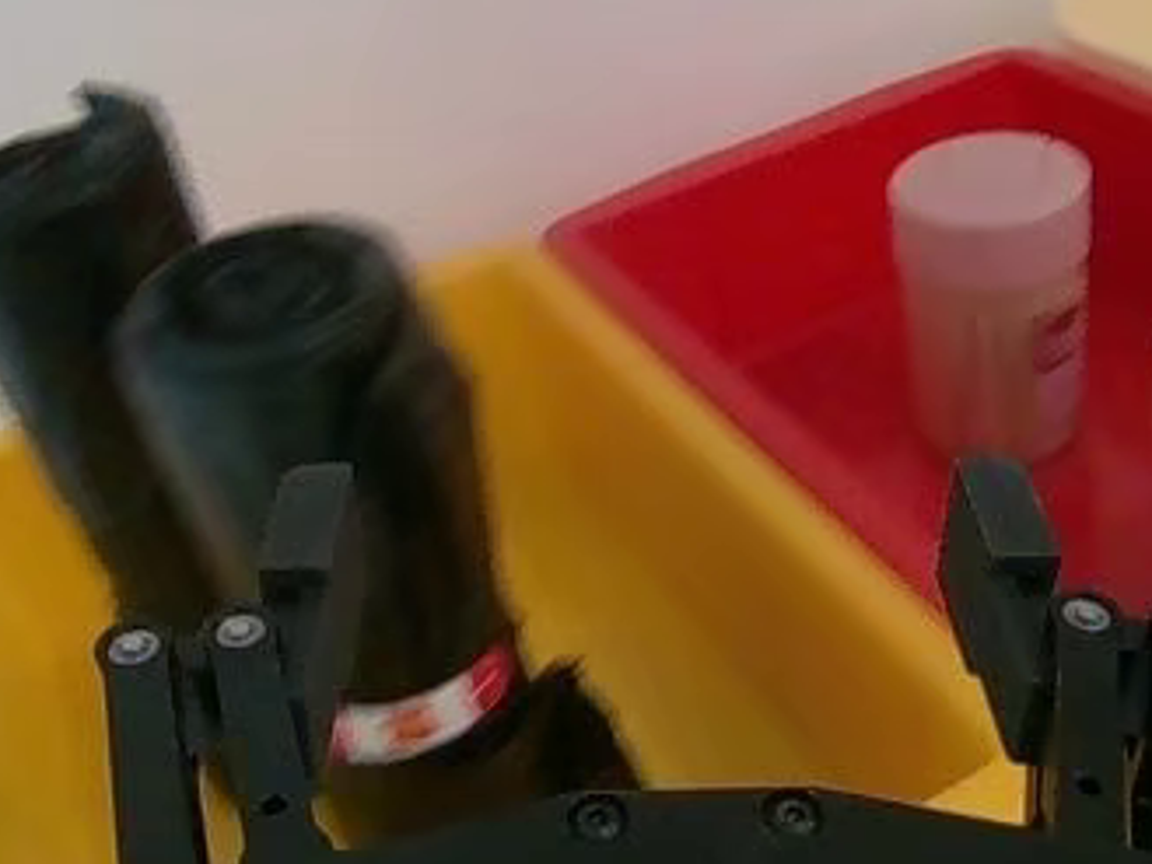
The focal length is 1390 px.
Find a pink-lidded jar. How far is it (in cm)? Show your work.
Location: (996, 201)
Opposite edges: (905, 295), (1083, 295)
Apparent size = 1083 - 905 = 178 px
Physical size ~ 4.2 cm
Distance = focal length * physical size / apparent size = 1390 * 4.2 / 178 = 32.8 cm
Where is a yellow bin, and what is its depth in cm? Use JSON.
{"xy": [754, 645], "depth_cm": 29.9}
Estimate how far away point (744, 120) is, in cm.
50.6
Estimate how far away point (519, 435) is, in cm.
38.5
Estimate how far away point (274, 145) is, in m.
0.422
